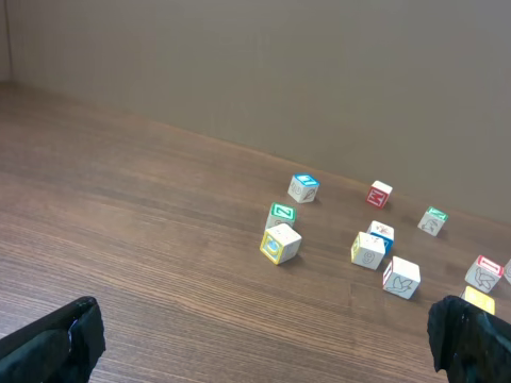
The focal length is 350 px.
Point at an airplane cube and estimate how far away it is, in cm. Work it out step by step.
Location: (402, 271)
Edge pixels: (386, 271), (418, 284)
Apparent size = sqrt((418 - 386)**2 + (284 - 271)**2) = 35 px
Actual size ~ 3.6 cm
Distance = focal length * actual size / apparent size = 350 * 3.6 / 35 = 36.0 cm
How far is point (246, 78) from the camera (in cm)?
57.7
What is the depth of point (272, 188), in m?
0.52
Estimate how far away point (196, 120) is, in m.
0.62
